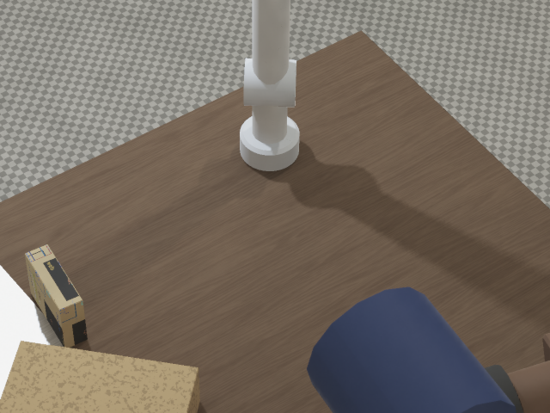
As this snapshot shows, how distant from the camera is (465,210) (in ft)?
6.27

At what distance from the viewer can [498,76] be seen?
298.1cm

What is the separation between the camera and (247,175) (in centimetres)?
194.3

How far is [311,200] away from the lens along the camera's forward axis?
191.9 centimetres

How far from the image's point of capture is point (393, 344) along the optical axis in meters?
1.20

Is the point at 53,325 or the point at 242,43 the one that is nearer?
the point at 53,325

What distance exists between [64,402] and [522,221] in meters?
0.58

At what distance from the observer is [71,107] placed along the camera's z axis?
2.92 metres

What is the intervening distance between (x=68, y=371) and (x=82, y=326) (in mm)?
89

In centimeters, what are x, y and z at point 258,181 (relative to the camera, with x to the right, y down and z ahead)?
(-2.0, -3.0, 193.7)

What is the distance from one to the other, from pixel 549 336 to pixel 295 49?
5.336ft

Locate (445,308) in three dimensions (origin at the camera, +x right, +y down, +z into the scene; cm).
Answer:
(18.7, 11.2, 181.6)

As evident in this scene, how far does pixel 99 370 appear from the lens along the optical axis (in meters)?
1.68

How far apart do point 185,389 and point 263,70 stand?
38.5 centimetres

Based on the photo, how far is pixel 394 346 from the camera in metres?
1.20

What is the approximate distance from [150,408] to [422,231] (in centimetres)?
41.2

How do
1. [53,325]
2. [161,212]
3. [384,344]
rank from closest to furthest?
[384,344] < [53,325] < [161,212]

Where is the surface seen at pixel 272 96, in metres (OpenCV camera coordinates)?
(-0.002, -0.123, 1.863)

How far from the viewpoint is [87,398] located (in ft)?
5.45

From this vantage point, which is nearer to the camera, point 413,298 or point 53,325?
point 413,298

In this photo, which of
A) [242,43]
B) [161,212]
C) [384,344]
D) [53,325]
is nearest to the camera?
[384,344]

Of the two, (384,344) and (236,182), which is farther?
(236,182)

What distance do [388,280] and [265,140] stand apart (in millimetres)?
225
